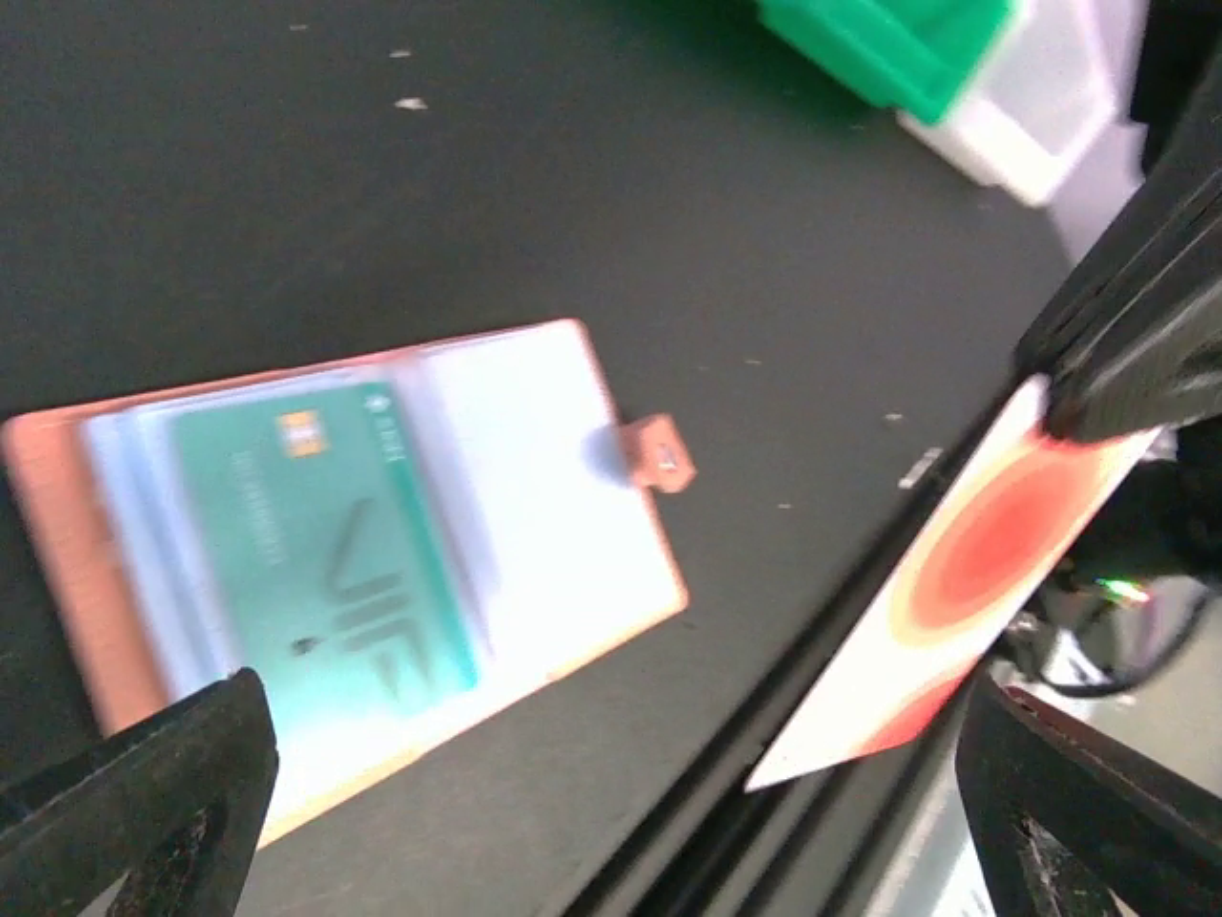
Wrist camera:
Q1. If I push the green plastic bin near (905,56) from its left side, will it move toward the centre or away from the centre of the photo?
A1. away from the centre

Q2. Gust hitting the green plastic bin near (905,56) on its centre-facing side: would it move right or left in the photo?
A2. right

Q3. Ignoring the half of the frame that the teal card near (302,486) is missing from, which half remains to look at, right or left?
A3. left

